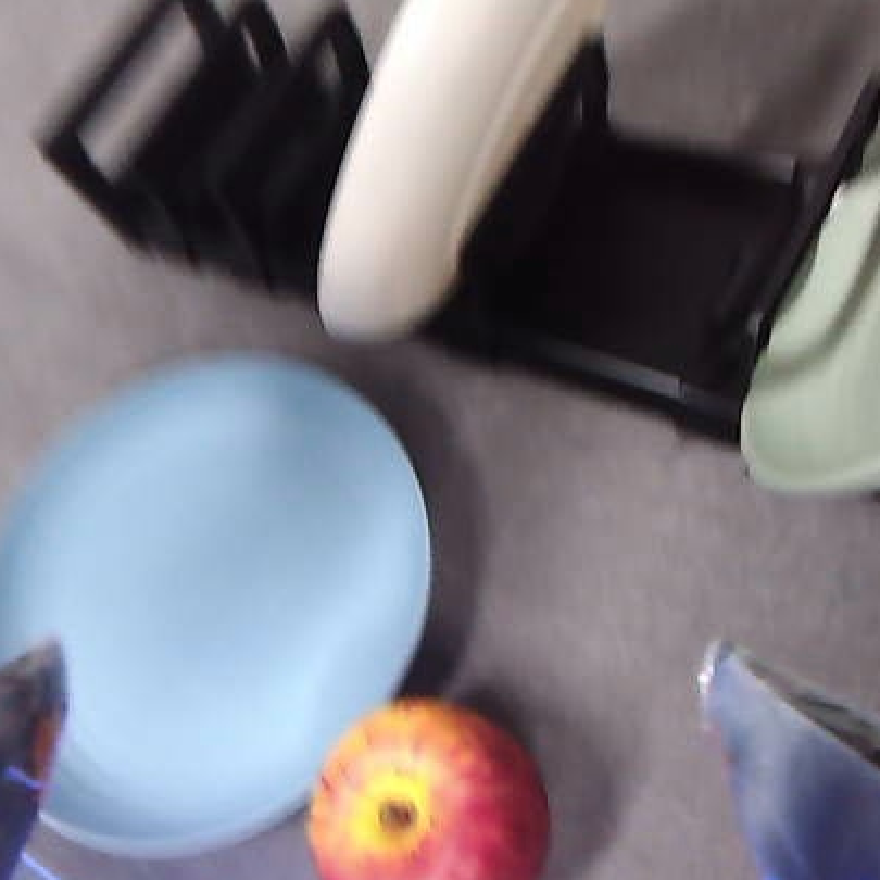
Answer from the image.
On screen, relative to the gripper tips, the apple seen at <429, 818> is lower.
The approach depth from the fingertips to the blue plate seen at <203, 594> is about 244 mm.
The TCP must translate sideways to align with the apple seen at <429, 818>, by 12 mm right.
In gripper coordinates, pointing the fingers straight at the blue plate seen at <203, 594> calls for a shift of 77 mm left and 117 mm down.
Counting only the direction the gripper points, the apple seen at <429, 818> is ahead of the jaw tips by 120 mm.
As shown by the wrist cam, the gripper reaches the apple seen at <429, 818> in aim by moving down.
